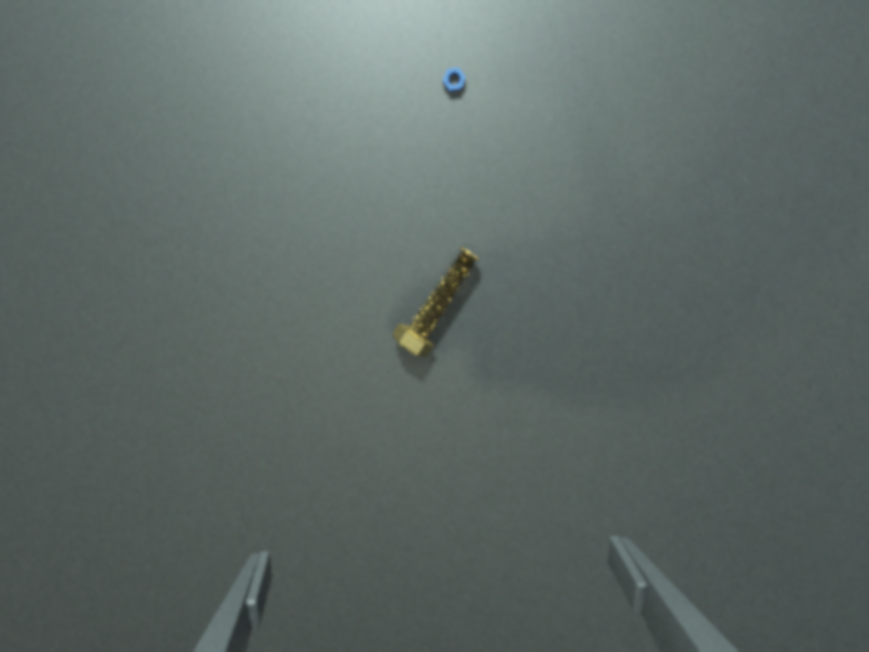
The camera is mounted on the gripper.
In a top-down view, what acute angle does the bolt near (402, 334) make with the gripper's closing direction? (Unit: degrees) Around 55 deg.
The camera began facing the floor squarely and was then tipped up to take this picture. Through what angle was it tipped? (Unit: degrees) Around 8 deg.
